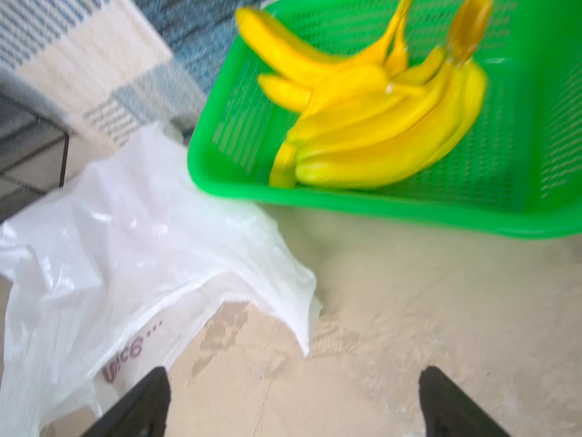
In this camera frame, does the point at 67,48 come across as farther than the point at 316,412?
Yes

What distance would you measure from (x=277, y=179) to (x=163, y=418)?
283 mm

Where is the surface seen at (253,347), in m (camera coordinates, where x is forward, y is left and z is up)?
(0.322, 0.042, -0.135)

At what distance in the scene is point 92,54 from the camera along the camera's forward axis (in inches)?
16.27

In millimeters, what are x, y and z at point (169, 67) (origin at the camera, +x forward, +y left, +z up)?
(441, 183, 213)

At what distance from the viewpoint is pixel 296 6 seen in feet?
1.205

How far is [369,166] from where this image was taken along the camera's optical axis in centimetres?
26.5

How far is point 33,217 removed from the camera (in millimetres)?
398

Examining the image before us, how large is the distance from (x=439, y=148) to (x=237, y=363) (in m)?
0.296

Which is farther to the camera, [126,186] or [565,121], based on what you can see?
[126,186]

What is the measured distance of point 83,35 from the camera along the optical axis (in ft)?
1.283

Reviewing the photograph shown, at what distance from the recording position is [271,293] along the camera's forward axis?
10.83 inches

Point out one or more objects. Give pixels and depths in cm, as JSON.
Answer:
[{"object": "green basket", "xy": [422, 215], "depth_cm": 20.9}, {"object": "bananas", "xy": [378, 135], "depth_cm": 28.3}]

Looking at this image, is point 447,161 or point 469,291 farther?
point 447,161

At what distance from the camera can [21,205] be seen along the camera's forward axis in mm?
455

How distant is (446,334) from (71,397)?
15.72 inches

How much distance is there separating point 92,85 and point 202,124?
0.242 metres

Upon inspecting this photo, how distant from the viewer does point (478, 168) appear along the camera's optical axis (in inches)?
11.65
